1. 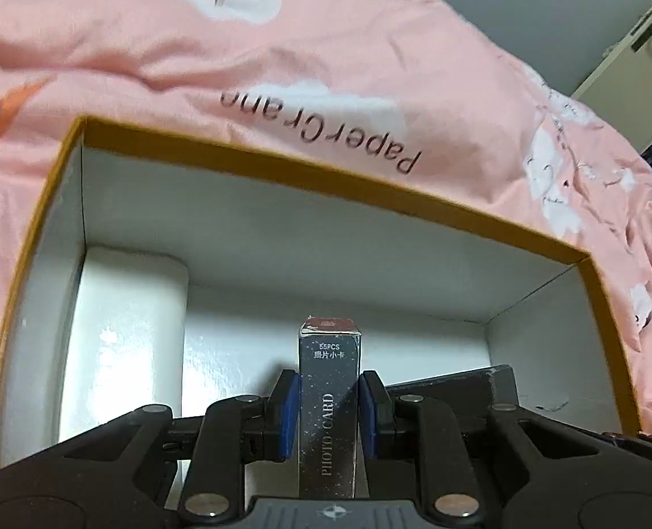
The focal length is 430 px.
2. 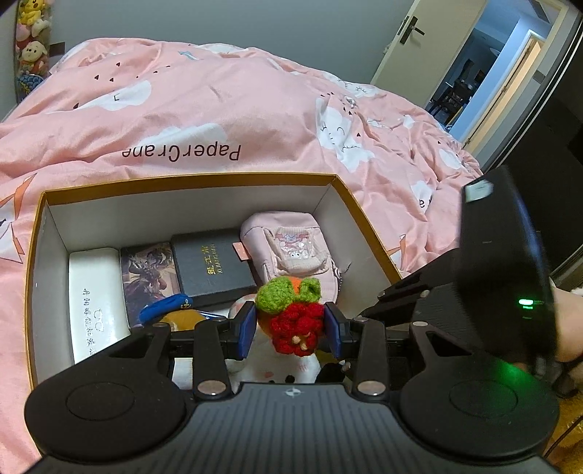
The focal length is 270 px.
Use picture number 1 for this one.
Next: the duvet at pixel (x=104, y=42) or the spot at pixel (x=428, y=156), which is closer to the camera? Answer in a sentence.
The duvet at pixel (x=104, y=42) is nearer.
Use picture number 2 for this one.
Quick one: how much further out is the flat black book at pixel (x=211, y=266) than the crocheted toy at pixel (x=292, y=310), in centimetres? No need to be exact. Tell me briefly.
12 cm.
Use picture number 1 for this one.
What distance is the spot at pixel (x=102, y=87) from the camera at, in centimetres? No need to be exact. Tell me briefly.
23 cm, roughly.
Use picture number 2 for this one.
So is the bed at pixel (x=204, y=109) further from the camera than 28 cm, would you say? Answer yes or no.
Yes
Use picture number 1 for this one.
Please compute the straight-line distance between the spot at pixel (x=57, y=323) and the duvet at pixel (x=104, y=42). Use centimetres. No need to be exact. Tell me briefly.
21 cm
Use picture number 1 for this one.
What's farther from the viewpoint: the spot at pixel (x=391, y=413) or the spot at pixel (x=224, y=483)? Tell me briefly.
The spot at pixel (x=391, y=413), by depth.
